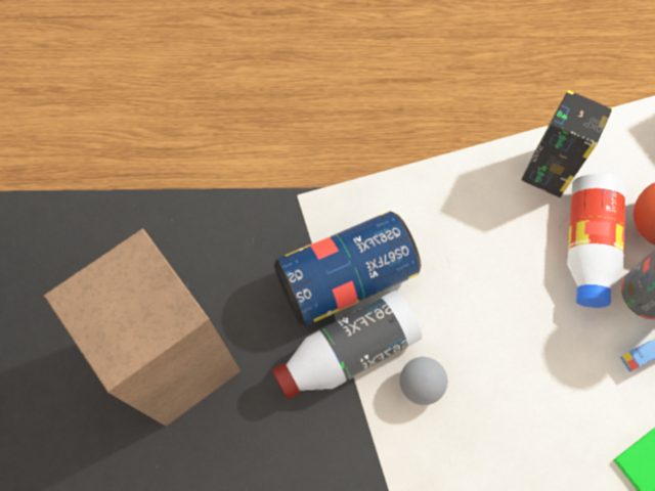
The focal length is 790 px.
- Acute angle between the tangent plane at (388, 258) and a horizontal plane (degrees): 28
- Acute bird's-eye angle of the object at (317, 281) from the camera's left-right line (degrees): 25
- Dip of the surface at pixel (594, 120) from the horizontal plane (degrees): 0
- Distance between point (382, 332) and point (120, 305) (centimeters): 24
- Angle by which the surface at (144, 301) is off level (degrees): 0
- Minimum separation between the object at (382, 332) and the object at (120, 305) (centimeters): 3
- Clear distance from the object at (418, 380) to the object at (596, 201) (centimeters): 14
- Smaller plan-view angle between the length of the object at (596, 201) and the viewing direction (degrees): 10
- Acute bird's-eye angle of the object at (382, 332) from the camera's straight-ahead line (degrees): 62
